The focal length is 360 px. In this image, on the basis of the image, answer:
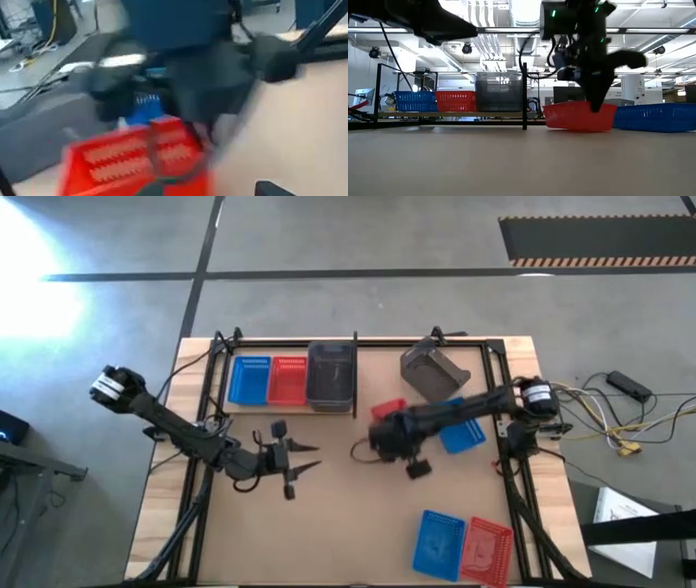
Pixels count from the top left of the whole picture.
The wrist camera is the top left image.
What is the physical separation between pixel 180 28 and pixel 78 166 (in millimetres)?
221

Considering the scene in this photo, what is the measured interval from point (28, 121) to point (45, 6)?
3976 mm

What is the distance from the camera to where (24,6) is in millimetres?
4355

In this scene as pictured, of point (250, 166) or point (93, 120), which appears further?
point (93, 120)

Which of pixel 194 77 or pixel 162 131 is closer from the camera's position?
pixel 194 77

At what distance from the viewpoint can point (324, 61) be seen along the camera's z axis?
593mm

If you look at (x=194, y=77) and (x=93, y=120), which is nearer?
(x=194, y=77)

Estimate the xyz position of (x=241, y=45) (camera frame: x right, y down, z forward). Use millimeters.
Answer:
(63, -48, 335)

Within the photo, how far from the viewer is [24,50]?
4142 mm

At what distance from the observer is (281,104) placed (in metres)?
0.505

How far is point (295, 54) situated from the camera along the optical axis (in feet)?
1.050

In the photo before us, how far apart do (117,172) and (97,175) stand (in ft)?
0.075

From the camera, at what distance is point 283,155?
0.405 m

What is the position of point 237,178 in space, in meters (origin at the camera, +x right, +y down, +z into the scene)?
(0.070, 0.090, 0.387)

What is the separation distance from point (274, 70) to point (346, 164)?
0.146 metres

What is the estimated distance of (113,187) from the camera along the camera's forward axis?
31.6 cm

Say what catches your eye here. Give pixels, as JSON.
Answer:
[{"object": "red basket", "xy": [137, 168]}]

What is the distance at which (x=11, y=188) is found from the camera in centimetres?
25.9
